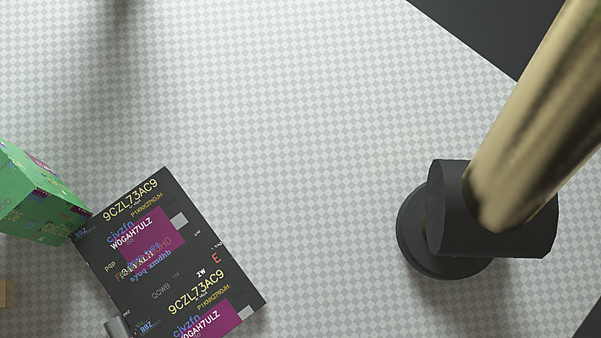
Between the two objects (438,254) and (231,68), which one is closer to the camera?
(438,254)

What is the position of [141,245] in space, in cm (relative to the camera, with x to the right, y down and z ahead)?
(-20.0, 9.5, 80.8)

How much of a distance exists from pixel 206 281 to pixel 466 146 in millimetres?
382

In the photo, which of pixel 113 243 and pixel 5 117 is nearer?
pixel 113 243

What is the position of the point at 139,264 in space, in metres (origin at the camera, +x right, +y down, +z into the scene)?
(-0.200, 0.119, 0.803)

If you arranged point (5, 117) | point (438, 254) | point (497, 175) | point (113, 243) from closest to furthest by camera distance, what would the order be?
point (497, 175) → point (438, 254) → point (113, 243) → point (5, 117)

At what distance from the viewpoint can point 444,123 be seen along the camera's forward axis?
865 mm

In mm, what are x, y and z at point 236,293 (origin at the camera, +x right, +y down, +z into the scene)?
(-79, 154, 796)

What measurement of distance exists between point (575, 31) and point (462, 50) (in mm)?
529

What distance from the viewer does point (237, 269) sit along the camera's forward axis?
31.60 inches

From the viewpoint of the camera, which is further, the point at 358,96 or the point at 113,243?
the point at 358,96

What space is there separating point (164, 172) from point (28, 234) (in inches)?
7.12

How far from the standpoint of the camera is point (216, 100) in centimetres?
86.8

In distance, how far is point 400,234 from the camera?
0.800 metres

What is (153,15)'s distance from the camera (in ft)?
2.933

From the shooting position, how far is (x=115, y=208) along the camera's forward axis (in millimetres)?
817

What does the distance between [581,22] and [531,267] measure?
526 millimetres

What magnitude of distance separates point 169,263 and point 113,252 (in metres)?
0.071

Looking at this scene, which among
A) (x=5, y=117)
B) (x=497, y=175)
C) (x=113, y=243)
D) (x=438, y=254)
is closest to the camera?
(x=497, y=175)

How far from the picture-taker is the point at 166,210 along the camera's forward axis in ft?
2.681

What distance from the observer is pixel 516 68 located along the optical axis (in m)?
1.759

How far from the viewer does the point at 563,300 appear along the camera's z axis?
81.6cm

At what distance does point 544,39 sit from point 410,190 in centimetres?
44.6
